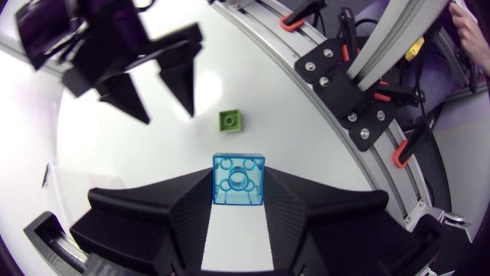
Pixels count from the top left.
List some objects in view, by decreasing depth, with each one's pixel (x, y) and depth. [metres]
1. green toy brick: [230, 121]; 0.269 m
2. red clamp: [293, 27]; 0.235 m
3. black metal bracket: [367, 114]; 0.190 m

